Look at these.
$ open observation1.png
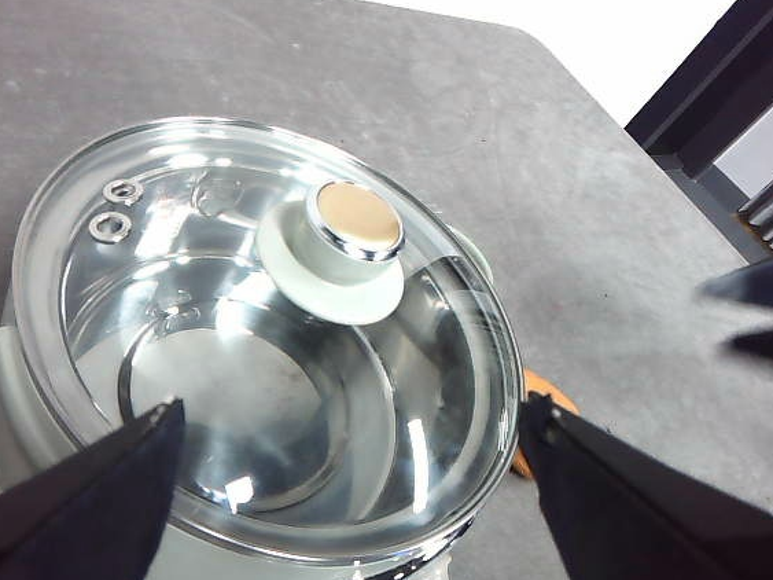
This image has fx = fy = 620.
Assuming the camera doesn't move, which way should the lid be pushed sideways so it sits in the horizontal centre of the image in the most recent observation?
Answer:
right
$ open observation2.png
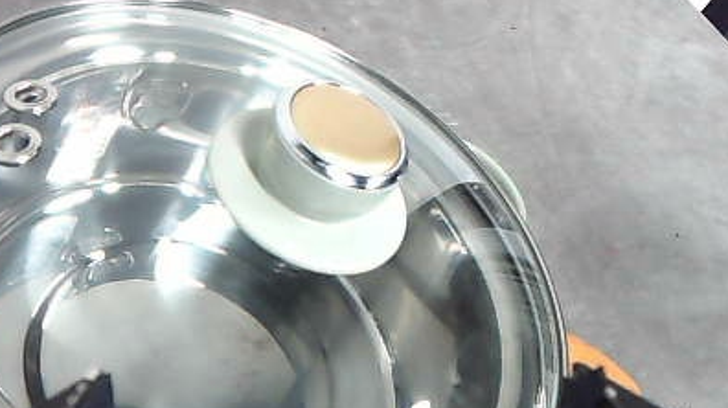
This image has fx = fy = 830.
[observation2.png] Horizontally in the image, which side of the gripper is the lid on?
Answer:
left
